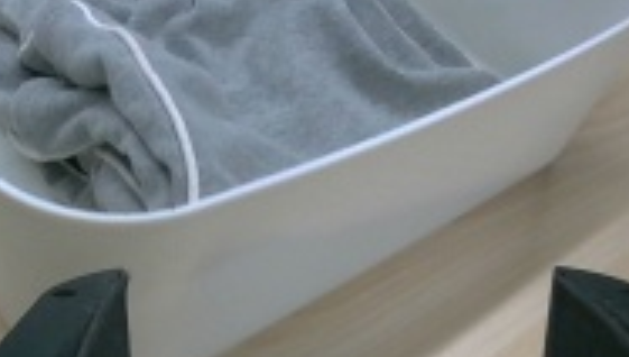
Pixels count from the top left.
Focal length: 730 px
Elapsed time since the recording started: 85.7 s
Input: Looking at this photo, what's the depth of the garment near (220,42) in centimeters?
Output: 31.1 cm.
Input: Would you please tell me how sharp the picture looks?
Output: The picture looks rather soft and slightly blurry, with little fine detail.
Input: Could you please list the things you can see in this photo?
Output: I can see grey fabric with white trim, a white bin, a light wooden surface and two dark gripper fingers.
Input: How far is the garment near (220,42) away from pixel (253,79) in centimeters?
Output: 2.1 cm.
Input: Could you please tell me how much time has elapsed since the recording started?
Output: The elapsed time since the recording started is 85.7 seconds.
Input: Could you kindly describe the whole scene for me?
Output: A pale, round-cornered container holds a crumpled grey cloth item edged with white lines. It rests on a light wood-grain surface, and the dark tips of a gripper show at the bottom left and bottom right.
Input: Estimate the camera's range to pixel (502,1). I need it in centimeters.
Output: 36.4 cm.
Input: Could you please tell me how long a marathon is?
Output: A marathon is about 42.2 kilometres long, or roughly 26.2 miles.
Input: distance from camera to pixel (422,291) in centimeters?
Output: 28.2 cm.
